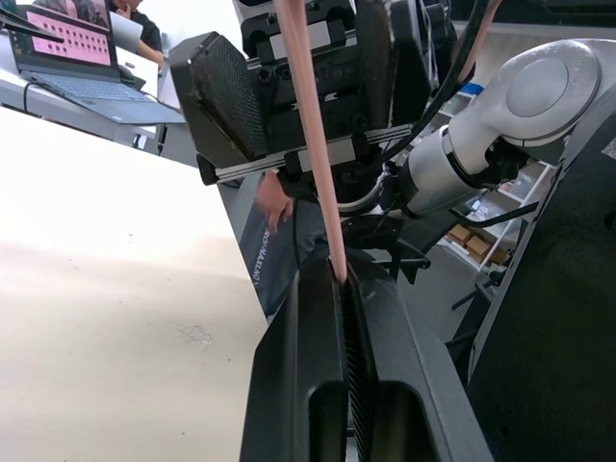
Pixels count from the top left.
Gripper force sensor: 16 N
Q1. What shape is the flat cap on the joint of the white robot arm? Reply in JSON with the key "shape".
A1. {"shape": "round"}

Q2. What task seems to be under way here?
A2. Handling a pale pink strip with grippers

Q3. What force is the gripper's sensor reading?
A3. 16 N

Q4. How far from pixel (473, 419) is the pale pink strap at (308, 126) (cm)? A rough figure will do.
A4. 5

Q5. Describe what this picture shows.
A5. A close-up from a robot's gripper shows its black jaws and a pale pink strip, with another gripper on a white robot arm, a light tabletop, a laptop and people in the background.

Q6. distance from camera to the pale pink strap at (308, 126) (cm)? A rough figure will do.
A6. 7

